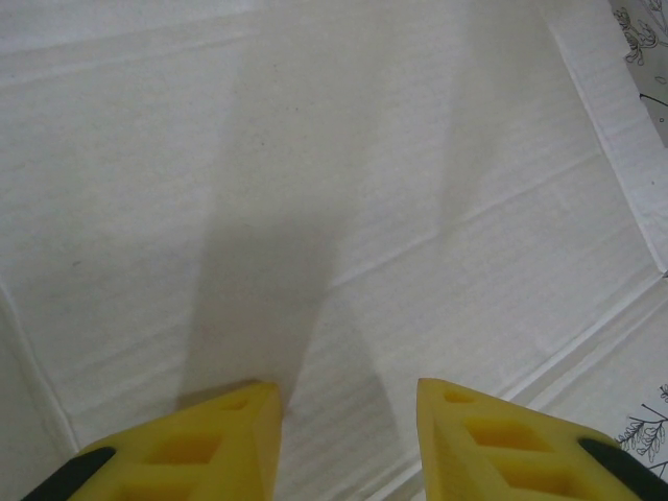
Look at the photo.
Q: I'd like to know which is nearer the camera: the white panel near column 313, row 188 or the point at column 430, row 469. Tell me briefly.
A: Going with the point at column 430, row 469.
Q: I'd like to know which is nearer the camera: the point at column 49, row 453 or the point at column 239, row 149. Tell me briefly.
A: Going with the point at column 49, row 453.
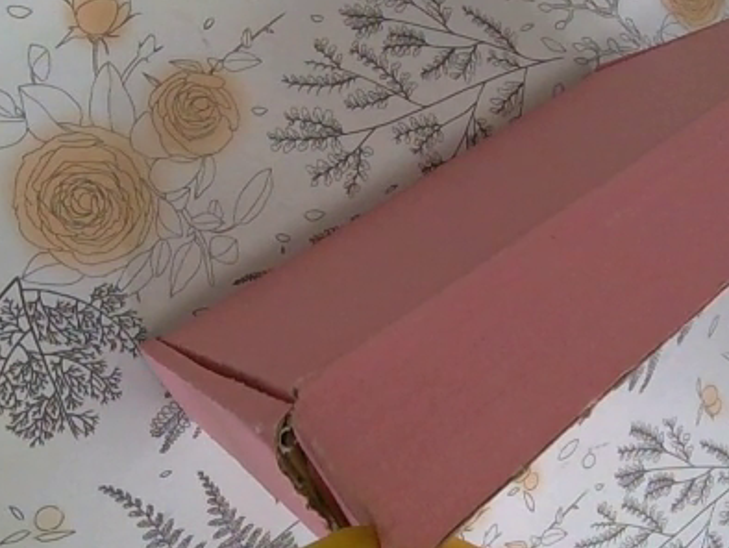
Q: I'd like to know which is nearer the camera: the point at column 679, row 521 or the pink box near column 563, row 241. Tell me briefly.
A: Going with the pink box near column 563, row 241.
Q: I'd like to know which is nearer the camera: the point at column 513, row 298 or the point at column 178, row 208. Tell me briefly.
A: Going with the point at column 513, row 298.
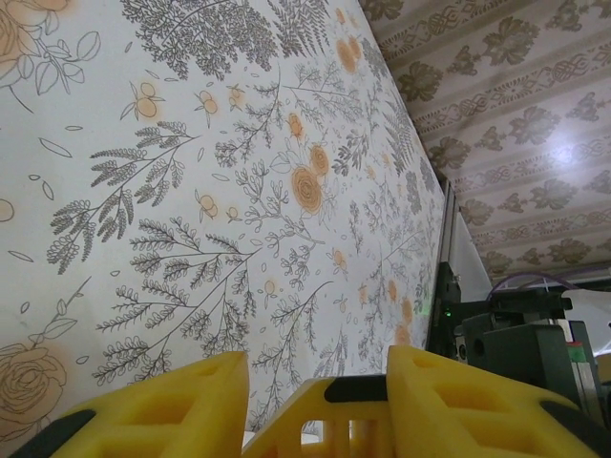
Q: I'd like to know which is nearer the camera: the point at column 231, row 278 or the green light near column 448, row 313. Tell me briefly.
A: Going with the point at column 231, row 278.
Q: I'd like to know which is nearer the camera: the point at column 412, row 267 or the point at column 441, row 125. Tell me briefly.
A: Going with the point at column 412, row 267.
